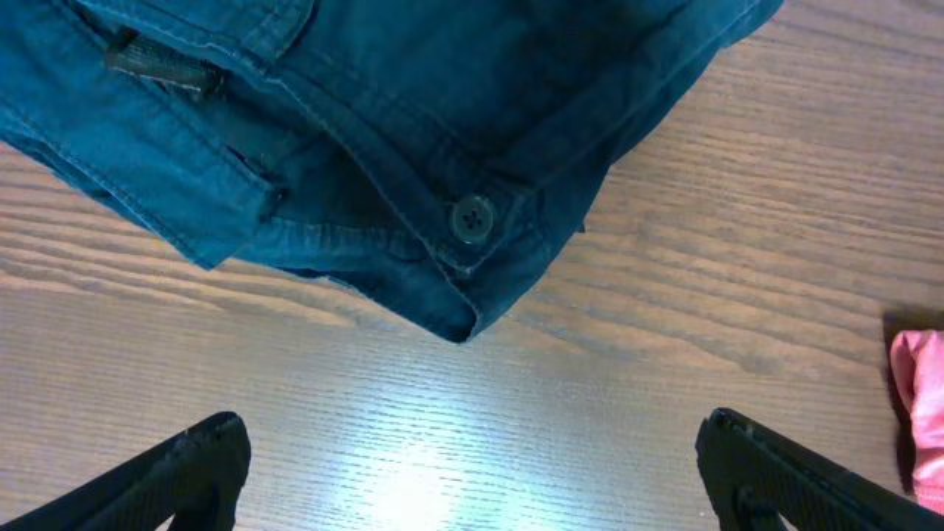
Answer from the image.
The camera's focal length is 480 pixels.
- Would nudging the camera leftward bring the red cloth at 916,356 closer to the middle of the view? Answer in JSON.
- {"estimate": "no"}
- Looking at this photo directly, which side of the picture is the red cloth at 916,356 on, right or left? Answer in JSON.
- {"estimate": "right"}
